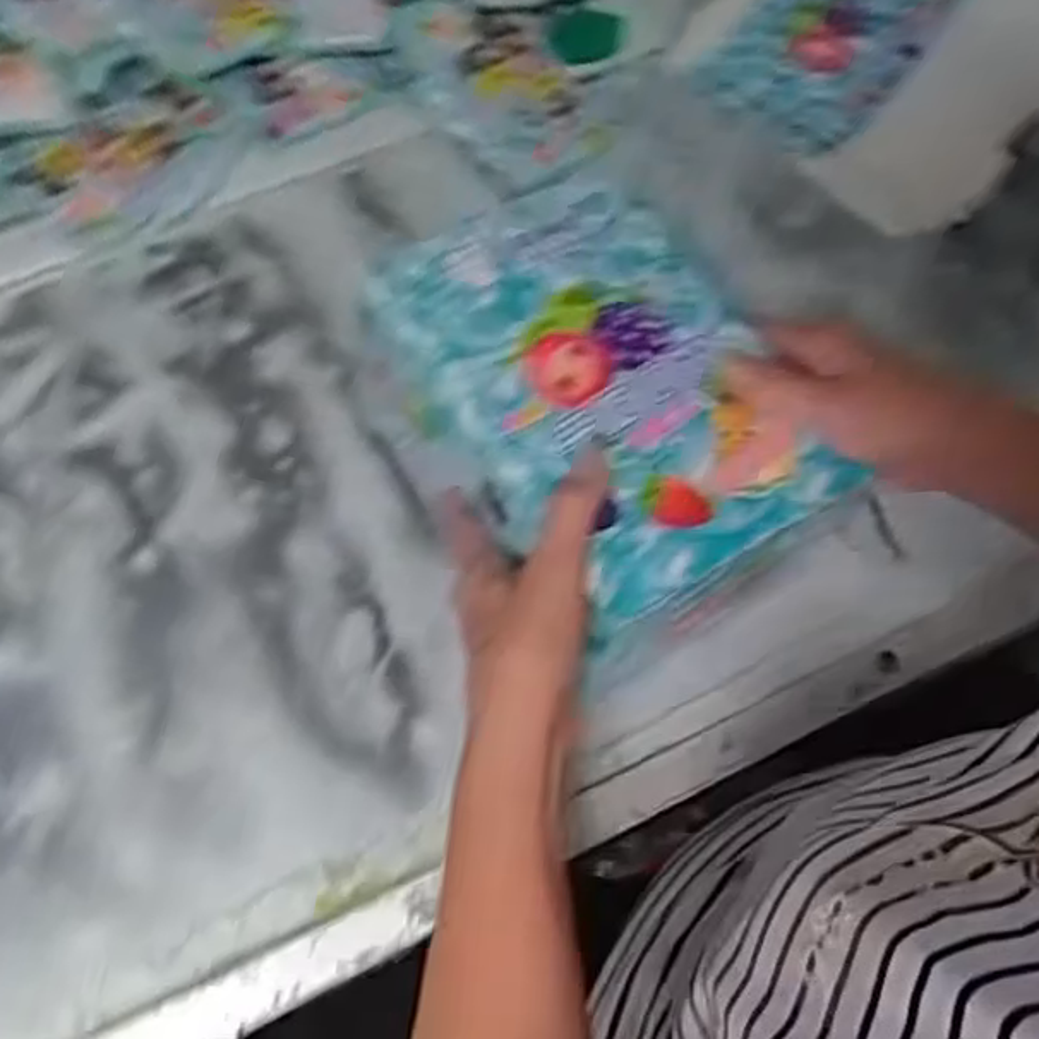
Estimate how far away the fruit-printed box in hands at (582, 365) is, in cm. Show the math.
Edge pixels: (447, 233), (730, 570)
Actual size ~ 20.0 cm
Apparent size = sqrt((730 - 447)**2 + (570 - 233)**2) = 440 px
Focal length ~ 1070 px
Depth = focal length * actual size / apparent size = 1070 * 20.0 / 440 = 48.6 cm
